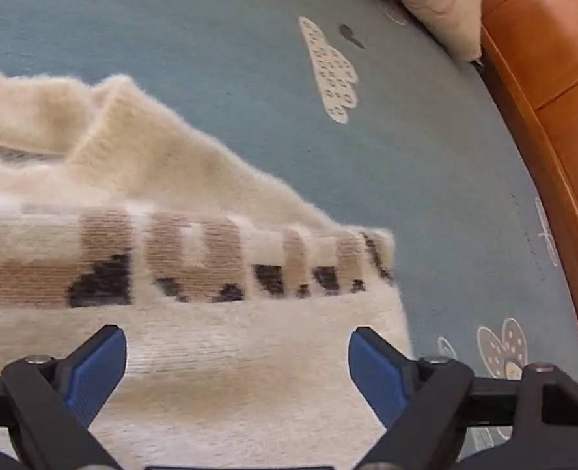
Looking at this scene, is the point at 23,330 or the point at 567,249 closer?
the point at 23,330

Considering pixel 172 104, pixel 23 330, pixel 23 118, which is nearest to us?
pixel 23 330

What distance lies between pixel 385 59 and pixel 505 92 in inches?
16.54

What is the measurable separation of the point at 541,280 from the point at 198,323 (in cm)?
56.0

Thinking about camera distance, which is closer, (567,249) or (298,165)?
(298,165)

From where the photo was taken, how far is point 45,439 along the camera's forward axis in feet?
0.211

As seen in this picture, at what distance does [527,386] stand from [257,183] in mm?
197

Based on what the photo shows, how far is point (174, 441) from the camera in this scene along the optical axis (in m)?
0.166

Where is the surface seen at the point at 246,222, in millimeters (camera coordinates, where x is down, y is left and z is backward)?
(-6, 20, -229)

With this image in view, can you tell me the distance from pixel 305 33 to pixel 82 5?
235mm

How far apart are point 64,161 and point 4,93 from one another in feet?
0.151

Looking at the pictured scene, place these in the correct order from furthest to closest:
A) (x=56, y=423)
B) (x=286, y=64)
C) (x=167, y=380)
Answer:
(x=286, y=64) > (x=167, y=380) > (x=56, y=423)

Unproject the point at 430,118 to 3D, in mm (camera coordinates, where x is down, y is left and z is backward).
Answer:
(-139, -174, -560)

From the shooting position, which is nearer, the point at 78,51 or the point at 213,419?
the point at 213,419

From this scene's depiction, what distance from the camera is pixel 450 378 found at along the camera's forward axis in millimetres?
92

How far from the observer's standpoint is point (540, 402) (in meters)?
0.079

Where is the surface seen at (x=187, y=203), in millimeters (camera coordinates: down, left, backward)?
(-15, 49, -231)

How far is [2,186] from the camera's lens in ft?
0.572

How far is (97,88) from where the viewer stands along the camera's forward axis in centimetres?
21.8

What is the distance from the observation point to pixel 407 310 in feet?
1.161

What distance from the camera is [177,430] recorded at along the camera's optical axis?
0.168 meters

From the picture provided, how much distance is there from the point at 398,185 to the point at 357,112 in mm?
77

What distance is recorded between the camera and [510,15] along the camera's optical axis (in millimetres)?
853
